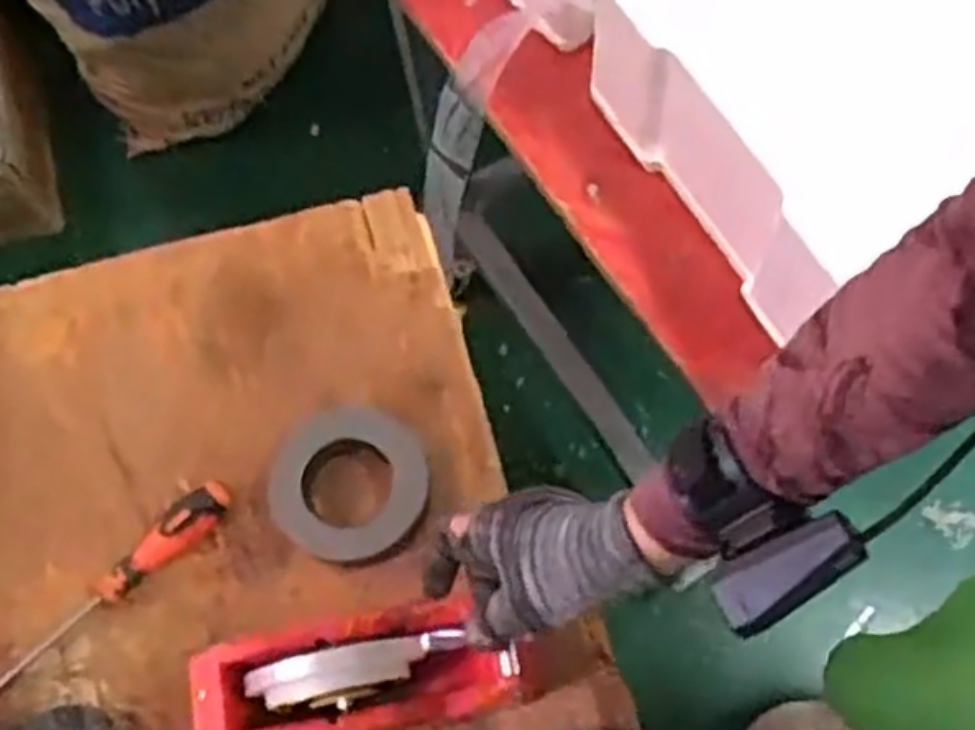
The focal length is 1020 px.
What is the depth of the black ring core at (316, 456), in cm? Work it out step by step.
Edge pixels: (266, 487), (431, 487)
Actual size ≈ 11.4 cm
Size in pixels = 431 - 266 = 165 px
Depth = focal length × actual size / size in pixels = 1020 × 11.4 / 165 = 70.5 cm
